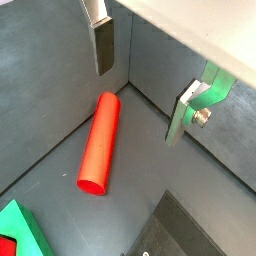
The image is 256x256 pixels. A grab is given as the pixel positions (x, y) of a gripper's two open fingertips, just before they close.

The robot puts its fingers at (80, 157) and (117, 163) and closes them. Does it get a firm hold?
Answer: Yes

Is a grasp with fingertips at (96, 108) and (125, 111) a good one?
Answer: No

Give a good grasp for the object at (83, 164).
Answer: [[86, 137], [120, 144]]

